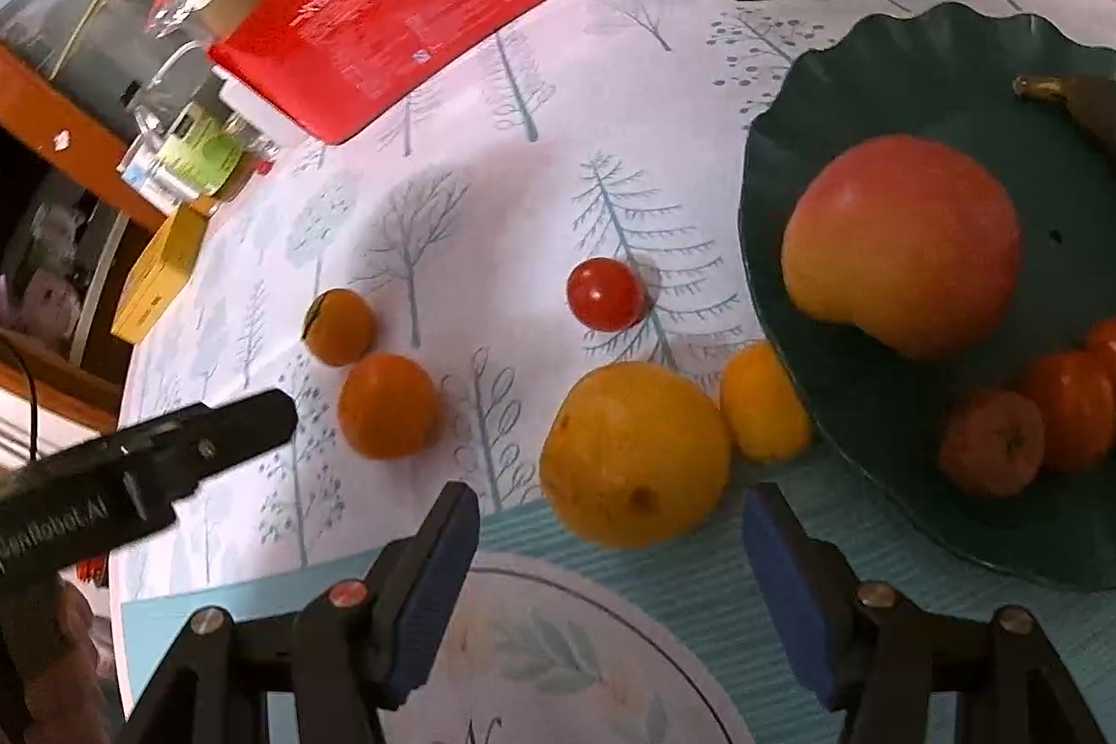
The wider of the cherry tomato at (606,293) and the large peach-red fruit at (903,245) in real life is the large peach-red fruit.
Since the large peach-red fruit at (903,245) won't move, the big yellow fruit at (633,455) must go to the right in the image to meet it.
the depth move for the cherry tomato at (606,293) to reach the large peach-red fruit at (903,245), relative to the camera, is closer
